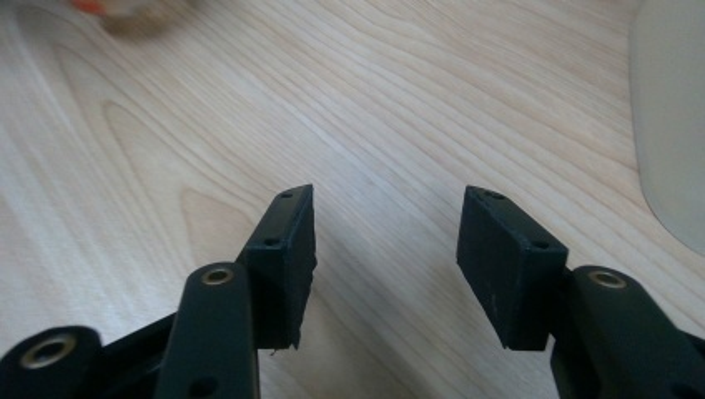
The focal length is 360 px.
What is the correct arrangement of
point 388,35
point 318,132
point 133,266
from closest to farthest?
1. point 133,266
2. point 318,132
3. point 388,35

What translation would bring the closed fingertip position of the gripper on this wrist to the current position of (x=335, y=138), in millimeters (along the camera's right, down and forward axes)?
(-15, -30, 29)

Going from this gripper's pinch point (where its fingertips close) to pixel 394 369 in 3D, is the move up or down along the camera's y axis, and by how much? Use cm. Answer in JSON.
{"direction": "down", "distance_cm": 4.2}

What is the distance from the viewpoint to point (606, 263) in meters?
0.118

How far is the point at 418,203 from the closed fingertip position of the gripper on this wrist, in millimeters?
22

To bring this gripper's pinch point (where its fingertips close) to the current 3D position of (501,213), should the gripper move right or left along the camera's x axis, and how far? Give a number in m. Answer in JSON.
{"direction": "right", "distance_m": 0.024}

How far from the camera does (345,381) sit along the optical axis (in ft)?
0.329

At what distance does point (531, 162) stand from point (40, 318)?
0.172 m

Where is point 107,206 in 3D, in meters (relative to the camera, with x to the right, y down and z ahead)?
(-0.086, 0.003, 0.126)

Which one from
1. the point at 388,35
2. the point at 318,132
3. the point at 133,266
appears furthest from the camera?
the point at 388,35

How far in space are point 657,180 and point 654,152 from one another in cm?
1.3

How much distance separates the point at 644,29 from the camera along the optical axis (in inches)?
6.77

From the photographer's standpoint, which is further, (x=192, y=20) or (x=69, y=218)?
(x=192, y=20)

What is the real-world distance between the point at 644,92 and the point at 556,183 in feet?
0.220

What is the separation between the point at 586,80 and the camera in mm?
159

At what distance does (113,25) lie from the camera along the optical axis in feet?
0.571

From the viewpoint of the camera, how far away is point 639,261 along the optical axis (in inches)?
4.66

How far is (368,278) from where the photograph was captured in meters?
0.115

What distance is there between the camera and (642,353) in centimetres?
4.9

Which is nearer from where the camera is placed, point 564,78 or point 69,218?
point 69,218

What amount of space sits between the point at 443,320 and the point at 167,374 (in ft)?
0.270

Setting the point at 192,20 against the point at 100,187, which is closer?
the point at 100,187

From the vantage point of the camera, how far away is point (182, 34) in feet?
0.562

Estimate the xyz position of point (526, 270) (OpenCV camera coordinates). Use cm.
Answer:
(3.3, 1.3, 6.8)

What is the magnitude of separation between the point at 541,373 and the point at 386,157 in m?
0.085

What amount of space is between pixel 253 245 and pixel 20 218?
110mm

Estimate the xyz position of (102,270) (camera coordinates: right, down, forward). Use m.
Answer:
(-0.080, 0.023, 0.115)
